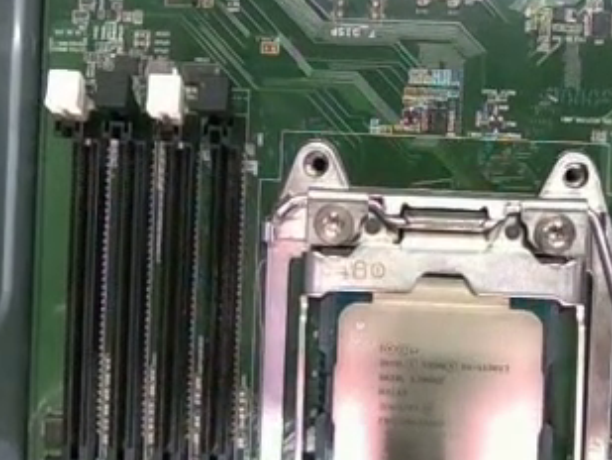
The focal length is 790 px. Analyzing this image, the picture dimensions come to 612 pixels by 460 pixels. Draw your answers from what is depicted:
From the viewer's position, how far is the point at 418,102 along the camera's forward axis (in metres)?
0.17

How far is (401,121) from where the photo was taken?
16.9 cm

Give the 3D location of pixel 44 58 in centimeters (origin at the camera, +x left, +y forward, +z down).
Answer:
(5.8, 17.7, -3.8)

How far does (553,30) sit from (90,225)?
0.357 feet

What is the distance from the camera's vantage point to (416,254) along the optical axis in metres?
0.16

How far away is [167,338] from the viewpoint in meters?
0.17

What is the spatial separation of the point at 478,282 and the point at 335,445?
1.78 inches

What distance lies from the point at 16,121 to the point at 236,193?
50 mm

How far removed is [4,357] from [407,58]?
0.11m

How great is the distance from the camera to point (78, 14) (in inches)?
6.91

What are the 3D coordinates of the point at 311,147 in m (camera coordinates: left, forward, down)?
(-0.001, 0.170, -0.018)

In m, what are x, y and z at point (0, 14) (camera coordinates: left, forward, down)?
(0.064, 0.165, -0.045)

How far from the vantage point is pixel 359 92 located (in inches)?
6.67

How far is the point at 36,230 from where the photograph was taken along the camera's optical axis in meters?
0.18

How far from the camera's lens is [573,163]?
164mm

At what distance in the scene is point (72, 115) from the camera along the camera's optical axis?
161 mm

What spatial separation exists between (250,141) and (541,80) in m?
0.07

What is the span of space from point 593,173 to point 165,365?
101 millimetres
